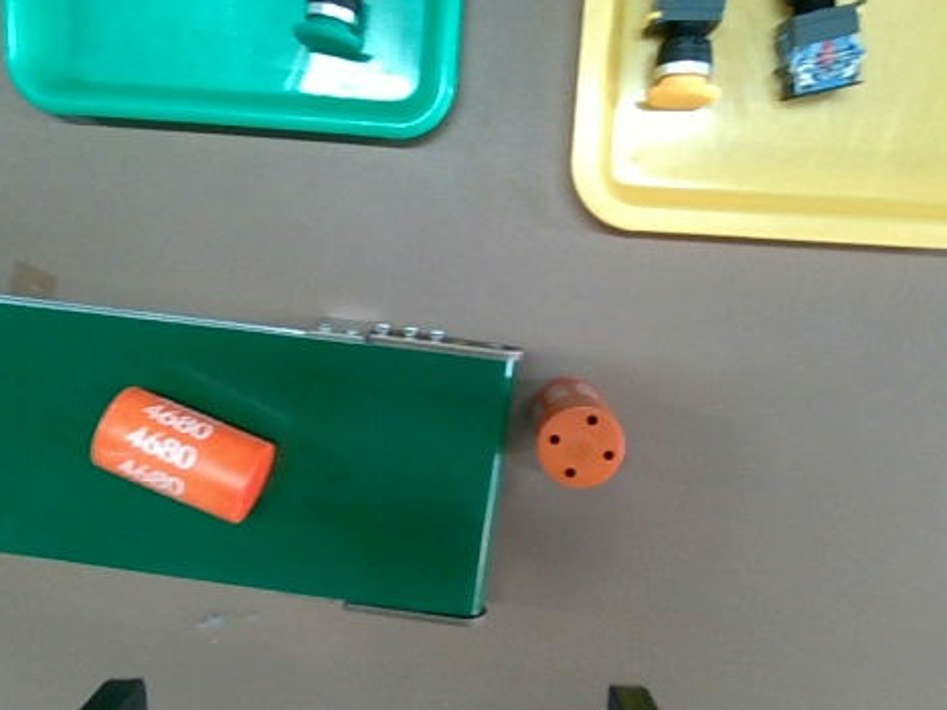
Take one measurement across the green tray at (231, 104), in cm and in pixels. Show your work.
Actual size ≈ 25.5 cm
Edge pixels: (1, 36), (460, 36)
Apparent size = 460 - 1 = 459 px
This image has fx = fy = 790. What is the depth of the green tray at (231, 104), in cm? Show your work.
Depth = focal length × actual size / apparent size = 790 × 25.5 / 459 = 43.9 cm
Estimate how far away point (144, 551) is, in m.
0.451
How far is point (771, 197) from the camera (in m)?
0.443
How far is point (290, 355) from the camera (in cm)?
41.8
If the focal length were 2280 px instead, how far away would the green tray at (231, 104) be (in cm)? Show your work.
Depth = focal length × actual size / apparent size = 2280 × 25.5 / 459 = 126.7 cm
